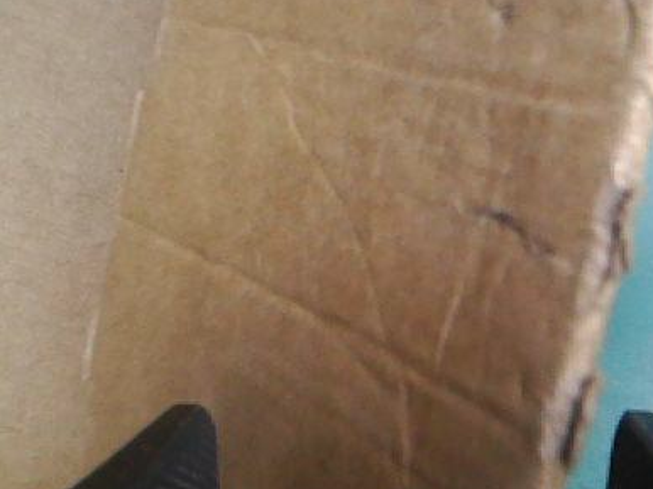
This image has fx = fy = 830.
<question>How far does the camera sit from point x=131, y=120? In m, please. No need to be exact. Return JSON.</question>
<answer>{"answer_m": 0.21}</answer>
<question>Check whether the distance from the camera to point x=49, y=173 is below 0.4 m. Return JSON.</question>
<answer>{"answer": true}</answer>
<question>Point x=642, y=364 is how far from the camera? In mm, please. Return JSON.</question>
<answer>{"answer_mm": 196}</answer>
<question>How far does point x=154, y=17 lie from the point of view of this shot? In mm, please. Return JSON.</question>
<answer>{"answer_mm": 205}</answer>
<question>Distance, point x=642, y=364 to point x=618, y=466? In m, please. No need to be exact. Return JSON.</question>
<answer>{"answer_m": 0.09}</answer>
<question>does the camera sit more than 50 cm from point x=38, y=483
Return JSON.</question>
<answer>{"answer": false}</answer>
